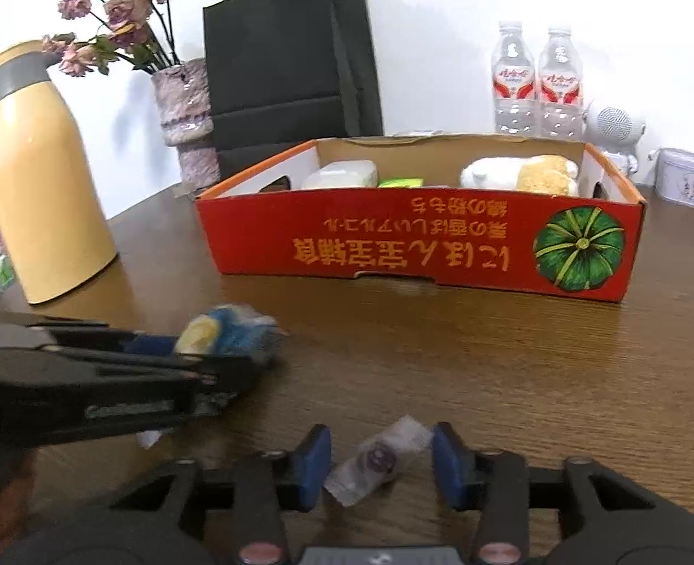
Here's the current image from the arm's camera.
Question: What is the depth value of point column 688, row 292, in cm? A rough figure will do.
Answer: About 22 cm from the camera.

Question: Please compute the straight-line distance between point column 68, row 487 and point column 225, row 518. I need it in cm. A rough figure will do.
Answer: Just about 10 cm.

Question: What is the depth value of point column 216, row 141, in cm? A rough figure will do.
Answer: 61 cm, roughly.

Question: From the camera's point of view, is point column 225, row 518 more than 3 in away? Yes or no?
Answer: yes

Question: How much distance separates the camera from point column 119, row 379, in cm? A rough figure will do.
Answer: Maybe 12 cm.

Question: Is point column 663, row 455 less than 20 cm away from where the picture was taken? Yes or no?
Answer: yes

